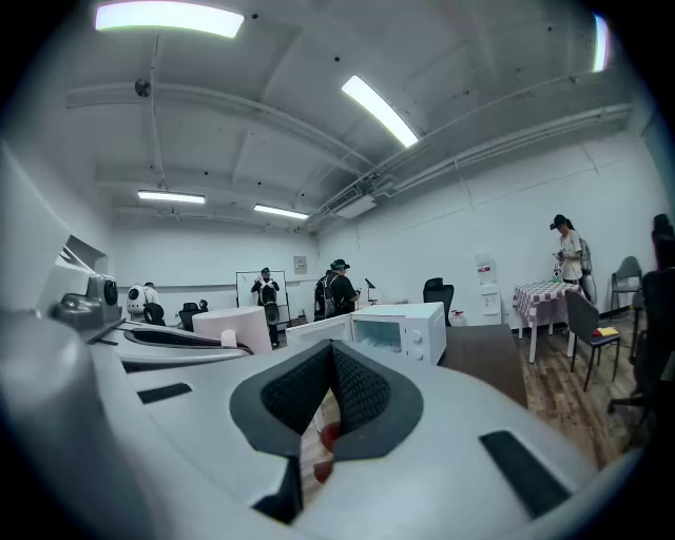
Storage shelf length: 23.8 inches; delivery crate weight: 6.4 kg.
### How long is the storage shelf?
23.8 inches

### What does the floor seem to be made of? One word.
Wood

### So how far away from us is the point located at 231,326 in this picture? I need it in cm. Format: JSON
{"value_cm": 13}

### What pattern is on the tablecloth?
A checked pattern

### How far off is the microwave located at 402,332 from whoever took this picture? I need it in cm. Format: JSON
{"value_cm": 63}

### how far away is the microwave located at 402,332 from the point located at 231,326
I need it in cm. Format: JSON
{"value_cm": 67}

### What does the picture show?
A fisheye view past a gripper shows a white-walled room with several people, a white microwave with its door open, chairs, a water dispenser and a table with a checked cloth.

